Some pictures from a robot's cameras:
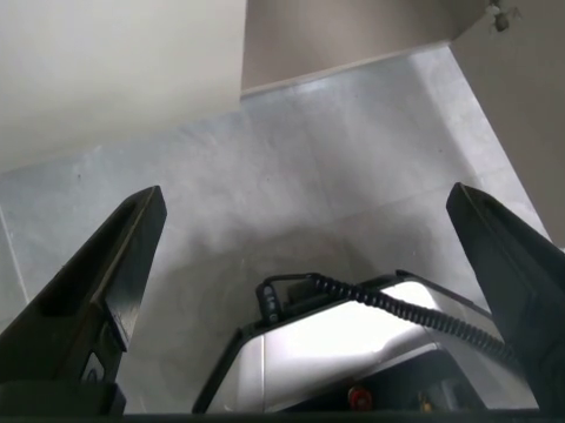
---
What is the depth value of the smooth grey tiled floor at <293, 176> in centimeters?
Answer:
70.3
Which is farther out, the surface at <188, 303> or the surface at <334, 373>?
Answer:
surface at <188, 303>
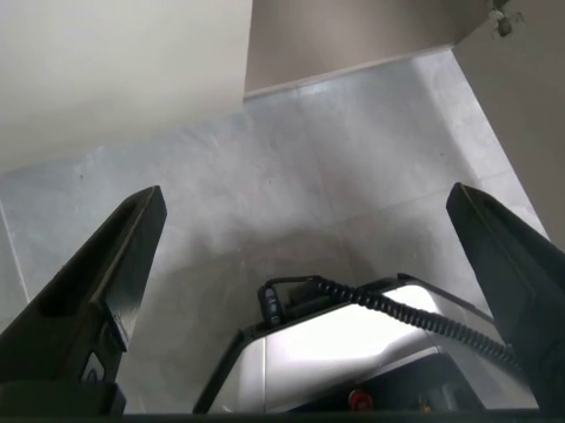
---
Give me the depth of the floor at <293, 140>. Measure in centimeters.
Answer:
70.5
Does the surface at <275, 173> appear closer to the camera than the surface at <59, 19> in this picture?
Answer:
no
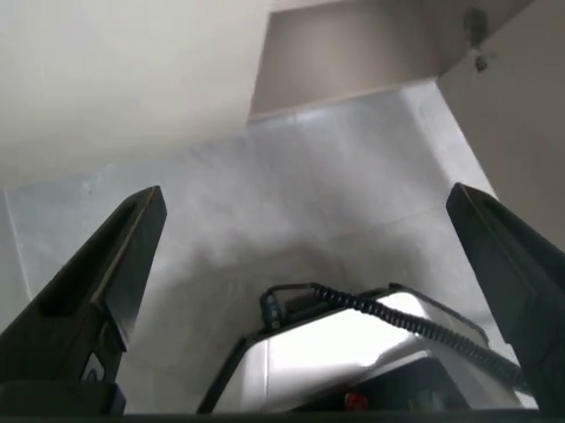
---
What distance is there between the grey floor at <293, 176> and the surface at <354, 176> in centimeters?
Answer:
12.6
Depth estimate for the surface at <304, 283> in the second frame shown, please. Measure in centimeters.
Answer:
50.4
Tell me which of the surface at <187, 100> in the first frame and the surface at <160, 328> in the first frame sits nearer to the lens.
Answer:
surface at <187, 100> in the first frame
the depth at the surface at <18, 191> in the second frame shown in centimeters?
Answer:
63.3
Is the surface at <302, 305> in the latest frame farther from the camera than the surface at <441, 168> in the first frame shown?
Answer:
no
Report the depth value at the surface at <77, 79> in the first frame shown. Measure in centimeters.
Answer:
34.5
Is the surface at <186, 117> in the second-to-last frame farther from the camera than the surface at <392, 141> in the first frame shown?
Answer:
no
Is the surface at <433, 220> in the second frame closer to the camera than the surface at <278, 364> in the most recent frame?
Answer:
no
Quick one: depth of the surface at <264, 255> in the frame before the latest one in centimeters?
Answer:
69.0
